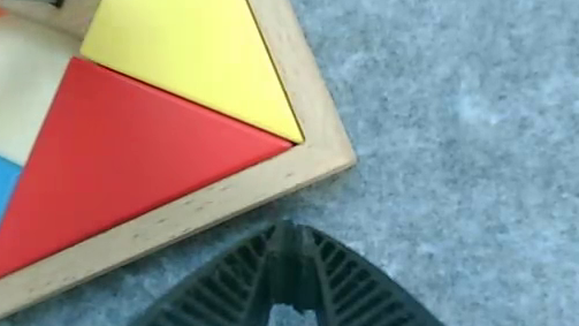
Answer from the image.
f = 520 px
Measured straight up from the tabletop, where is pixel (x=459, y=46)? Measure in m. About 0.000 m.
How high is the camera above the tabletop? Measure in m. About 0.136 m.
